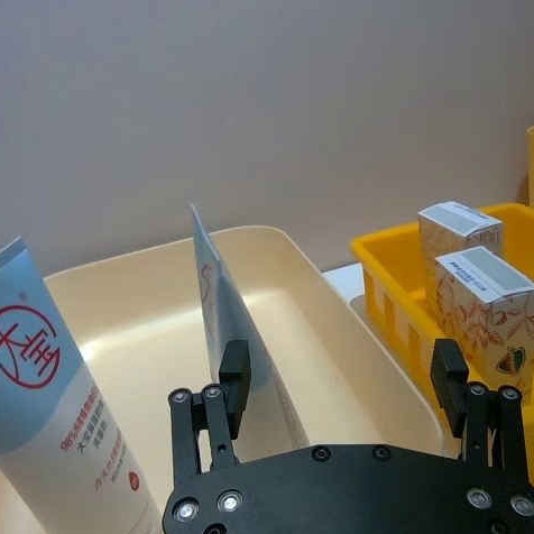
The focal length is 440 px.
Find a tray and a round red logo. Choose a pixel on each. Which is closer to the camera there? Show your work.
Tray: pixel (129, 307), depth ~ 43.1 cm
Round red logo: pixel (19, 333), depth ~ 18.8 cm
Depths: 18.8 < 43.1
Closer: round red logo
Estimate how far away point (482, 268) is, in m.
0.271
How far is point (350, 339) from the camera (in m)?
0.306
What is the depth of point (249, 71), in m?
0.399
